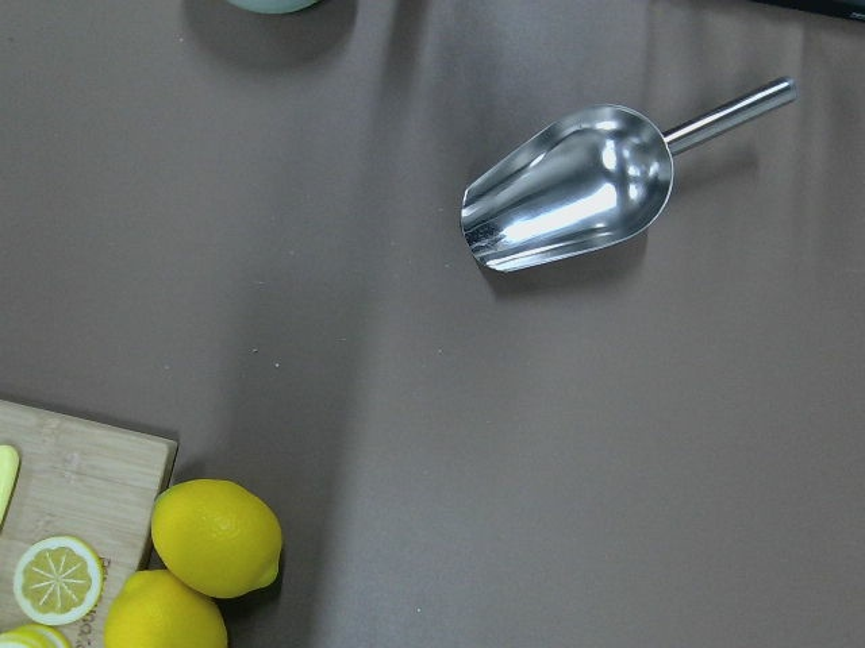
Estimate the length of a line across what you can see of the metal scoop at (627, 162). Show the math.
Physical size ≈ 23.9 cm
Edge pixels: (468, 242), (792, 80)
Size in the image = √((792 - 468)² + (242 - 80)²) = 362 px
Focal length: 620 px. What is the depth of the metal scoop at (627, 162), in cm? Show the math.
Depth = focal length · physical size / size in the image = 620 · 23.9 / 362 = 40.9 cm
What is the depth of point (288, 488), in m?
0.443
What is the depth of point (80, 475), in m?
0.427
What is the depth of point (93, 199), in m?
0.465
